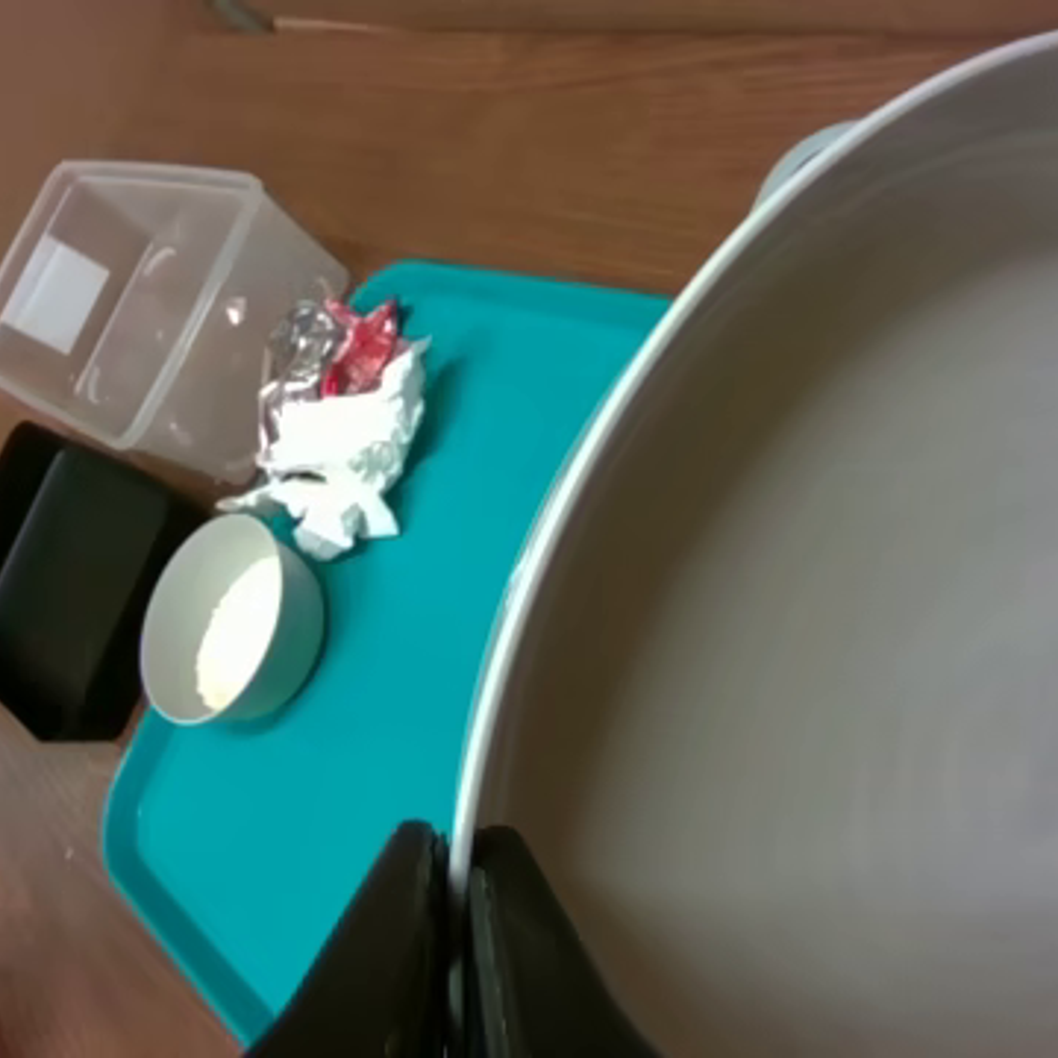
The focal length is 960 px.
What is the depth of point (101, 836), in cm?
57.7
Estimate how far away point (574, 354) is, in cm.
49.4
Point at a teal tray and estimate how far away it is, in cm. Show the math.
Pixel: (257, 812)
Edge pixels: (191, 980), (543, 279)
Apparent span = √((543 - 191)² + (980 - 279)²) = 784 px
Actual span ≈ 41.6 cm
Depth = focal length × actual span / apparent span = 960 × 41.6 / 784 = 50.9 cm
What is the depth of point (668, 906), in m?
0.13
